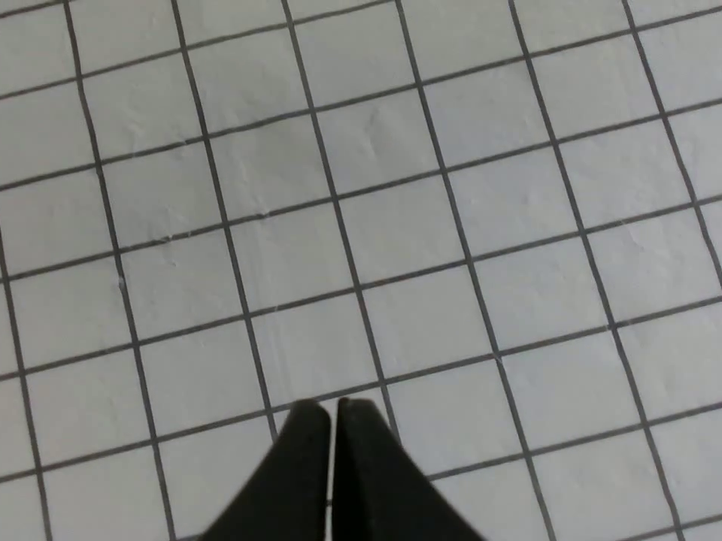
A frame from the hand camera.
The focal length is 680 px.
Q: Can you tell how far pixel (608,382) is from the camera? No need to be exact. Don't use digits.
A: twenty-eight centimetres
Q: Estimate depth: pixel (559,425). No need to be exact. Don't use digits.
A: twenty-eight centimetres
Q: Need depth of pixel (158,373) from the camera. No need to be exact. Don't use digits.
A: twenty-eight centimetres
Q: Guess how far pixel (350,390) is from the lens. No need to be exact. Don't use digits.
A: twenty-eight centimetres
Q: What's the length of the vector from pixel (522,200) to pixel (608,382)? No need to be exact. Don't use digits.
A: eight centimetres
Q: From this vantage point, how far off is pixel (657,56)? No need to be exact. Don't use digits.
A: thirty-one centimetres
